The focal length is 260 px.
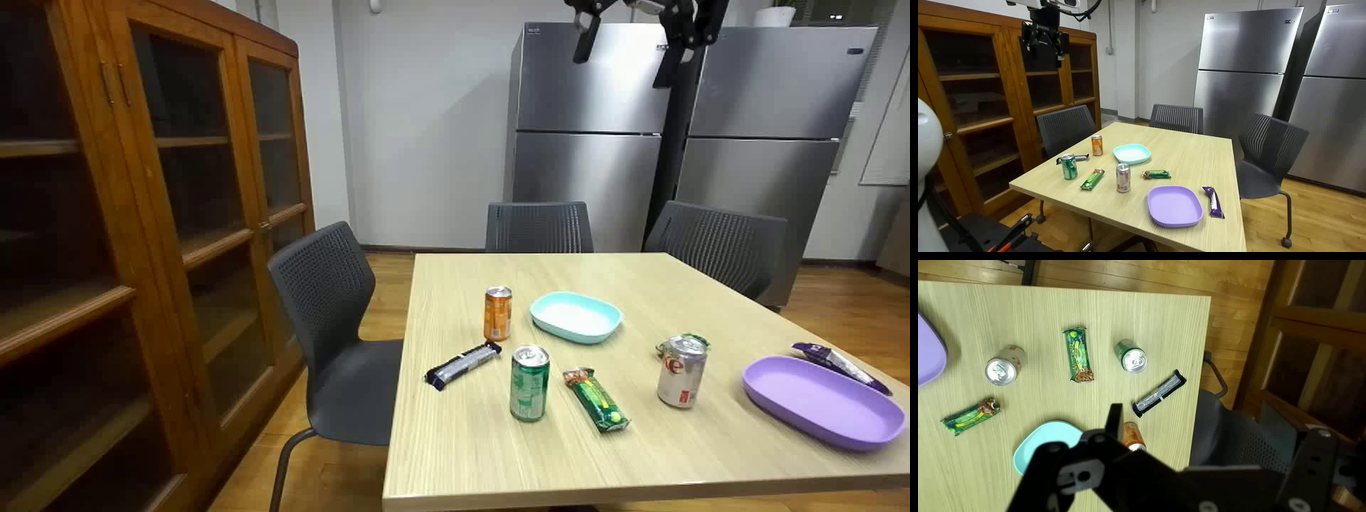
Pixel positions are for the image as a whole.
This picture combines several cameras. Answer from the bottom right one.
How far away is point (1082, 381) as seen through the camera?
0.608 metres

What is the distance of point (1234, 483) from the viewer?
9.0 cm

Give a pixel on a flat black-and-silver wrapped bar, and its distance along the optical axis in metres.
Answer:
[1160,394], 0.680 metres

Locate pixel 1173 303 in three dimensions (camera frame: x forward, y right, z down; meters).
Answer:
(0.608, 0.069, -0.196)

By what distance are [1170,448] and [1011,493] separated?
0.462 m

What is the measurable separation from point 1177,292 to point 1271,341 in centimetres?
50.9

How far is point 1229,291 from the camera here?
1.260 m

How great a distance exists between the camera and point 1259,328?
4.338 ft

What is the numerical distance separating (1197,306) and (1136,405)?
29.0cm

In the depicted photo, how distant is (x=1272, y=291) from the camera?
124.9 centimetres

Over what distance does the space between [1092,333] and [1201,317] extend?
0.270 m

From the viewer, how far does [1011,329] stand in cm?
55.4

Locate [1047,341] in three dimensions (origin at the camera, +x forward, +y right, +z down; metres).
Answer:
(0.578, -0.217, -0.102)

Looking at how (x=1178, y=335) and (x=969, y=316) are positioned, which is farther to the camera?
(x=1178, y=335)

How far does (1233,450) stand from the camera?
0.994m

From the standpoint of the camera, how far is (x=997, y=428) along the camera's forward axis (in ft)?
2.062

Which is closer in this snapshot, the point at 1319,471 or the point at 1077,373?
the point at 1319,471

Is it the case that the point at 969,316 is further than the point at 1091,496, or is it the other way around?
the point at 1091,496
